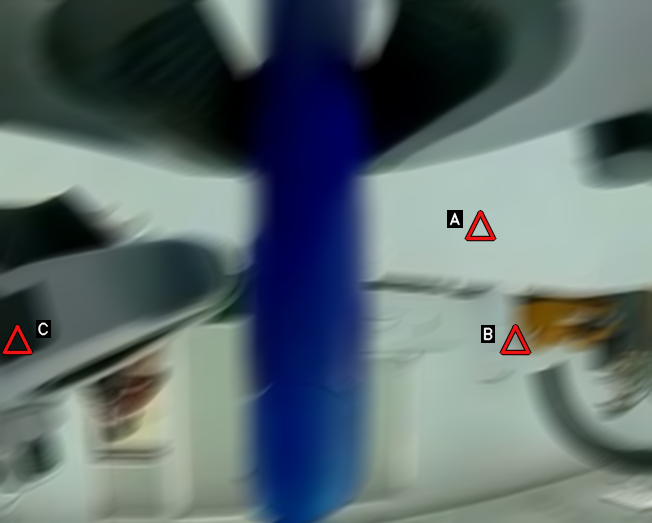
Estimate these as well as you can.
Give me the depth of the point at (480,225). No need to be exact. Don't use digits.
Ninety-three centimetres

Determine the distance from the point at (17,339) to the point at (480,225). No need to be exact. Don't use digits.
Ninety-nine centimetres

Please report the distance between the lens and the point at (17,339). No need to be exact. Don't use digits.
Eight centimetres

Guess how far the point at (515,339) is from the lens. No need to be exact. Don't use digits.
Three hundred eighty-two centimetres

